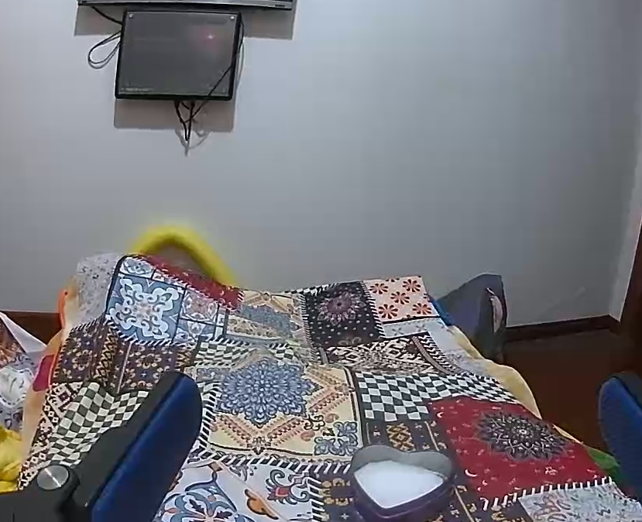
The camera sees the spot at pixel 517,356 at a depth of 193.2 centimetres.
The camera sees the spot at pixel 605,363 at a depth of 185.3 centimetres.
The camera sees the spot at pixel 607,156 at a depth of 184.2 centimetres.
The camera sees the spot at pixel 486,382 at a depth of 69.7 centimetres.
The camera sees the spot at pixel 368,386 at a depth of 59.8 centimetres.
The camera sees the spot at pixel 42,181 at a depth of 144.1 centimetres.
